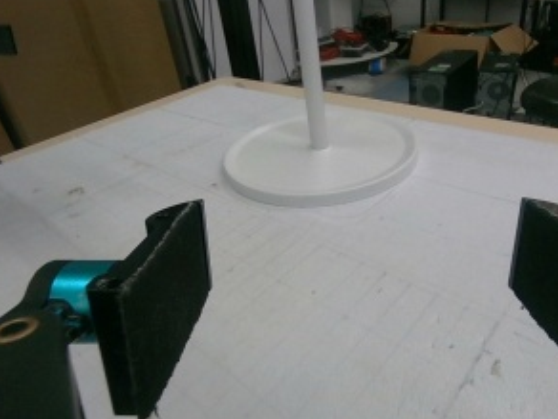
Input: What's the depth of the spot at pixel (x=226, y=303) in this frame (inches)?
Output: Looks like 11.3 inches.
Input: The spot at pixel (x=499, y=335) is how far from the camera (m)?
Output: 0.227 meters.
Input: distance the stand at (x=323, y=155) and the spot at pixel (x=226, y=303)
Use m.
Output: ~0.205 meters
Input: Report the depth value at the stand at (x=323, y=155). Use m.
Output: Close to 0.431 meters.
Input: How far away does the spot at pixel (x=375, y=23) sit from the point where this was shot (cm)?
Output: 329.2 centimeters.
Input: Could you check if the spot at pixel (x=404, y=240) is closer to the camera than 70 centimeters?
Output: Yes
